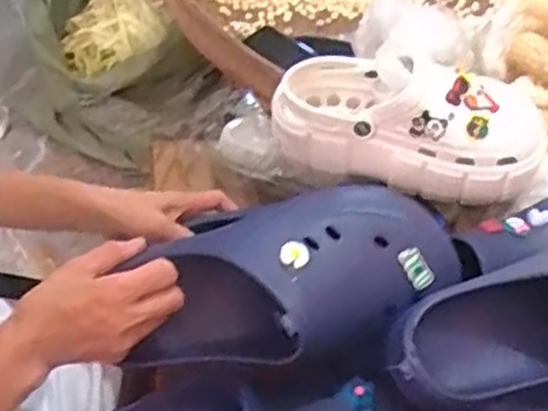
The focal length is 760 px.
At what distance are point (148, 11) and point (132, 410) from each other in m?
1.414

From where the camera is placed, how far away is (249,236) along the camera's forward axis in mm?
566

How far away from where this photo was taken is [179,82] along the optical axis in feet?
5.859

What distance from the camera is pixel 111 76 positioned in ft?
5.623

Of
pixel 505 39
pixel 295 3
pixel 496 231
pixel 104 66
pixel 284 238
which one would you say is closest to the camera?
pixel 284 238

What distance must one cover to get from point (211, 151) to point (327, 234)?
0.974 ft

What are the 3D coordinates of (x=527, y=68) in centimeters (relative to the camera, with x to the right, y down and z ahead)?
(25.9, -14.0, 78.3)

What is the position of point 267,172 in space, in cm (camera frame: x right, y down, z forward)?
(-0.6, -3.4, 76.7)

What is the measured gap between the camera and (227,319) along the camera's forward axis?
2.054ft

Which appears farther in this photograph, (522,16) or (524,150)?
(522,16)

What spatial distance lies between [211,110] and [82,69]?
88.1 centimetres

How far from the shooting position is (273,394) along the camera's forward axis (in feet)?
1.897

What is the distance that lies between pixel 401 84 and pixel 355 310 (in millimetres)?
208

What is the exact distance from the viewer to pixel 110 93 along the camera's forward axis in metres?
1.699

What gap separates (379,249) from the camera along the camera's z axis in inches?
22.77

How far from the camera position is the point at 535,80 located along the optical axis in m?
0.787

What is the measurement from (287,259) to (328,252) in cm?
3.8

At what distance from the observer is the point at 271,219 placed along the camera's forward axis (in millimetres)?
582

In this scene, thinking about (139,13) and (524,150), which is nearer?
(524,150)

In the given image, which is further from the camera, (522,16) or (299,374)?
(522,16)

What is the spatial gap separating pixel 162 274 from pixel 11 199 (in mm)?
230

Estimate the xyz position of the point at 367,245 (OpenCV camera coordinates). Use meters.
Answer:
(0.071, 0.030, 0.579)

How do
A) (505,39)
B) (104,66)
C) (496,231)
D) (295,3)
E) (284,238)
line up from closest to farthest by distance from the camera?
1. (284,238)
2. (496,231)
3. (505,39)
4. (295,3)
5. (104,66)
